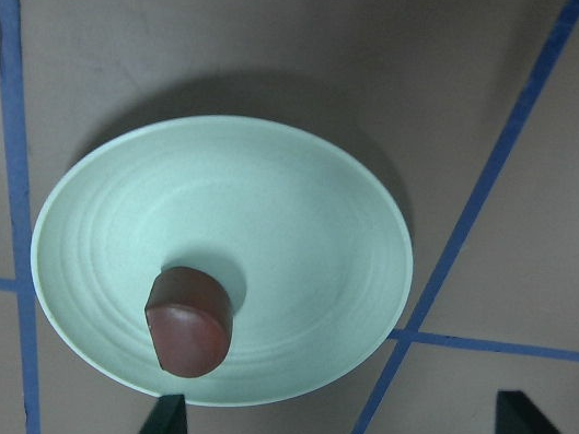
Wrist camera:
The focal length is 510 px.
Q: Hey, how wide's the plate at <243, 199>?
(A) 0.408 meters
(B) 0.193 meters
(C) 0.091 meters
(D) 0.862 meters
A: B
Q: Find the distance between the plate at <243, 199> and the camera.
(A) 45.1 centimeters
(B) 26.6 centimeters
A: B
